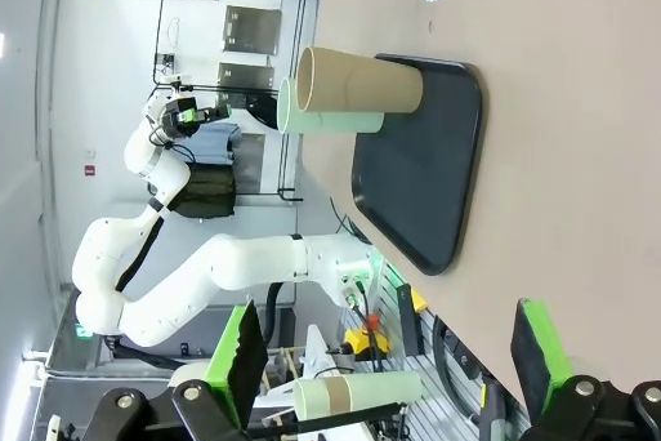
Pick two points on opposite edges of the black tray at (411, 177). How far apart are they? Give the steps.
True size ~ 26.3 cm
Opposite edges: (397, 247), (434, 61)
Apparent size = sqrt((434 - 397)**2 + (247 - 61)**2) = 190 px
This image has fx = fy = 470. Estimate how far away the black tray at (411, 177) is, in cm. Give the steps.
Distance = focal length * true size / apparent size = 470 * 26.3 / 190 = 65.1 cm
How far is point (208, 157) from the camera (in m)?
4.100
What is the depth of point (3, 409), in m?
2.258
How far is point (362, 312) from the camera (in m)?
1.074
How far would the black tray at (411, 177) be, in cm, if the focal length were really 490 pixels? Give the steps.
Distance = focal length * true size / apparent size = 490 * 26.3 / 190 = 67.8 cm
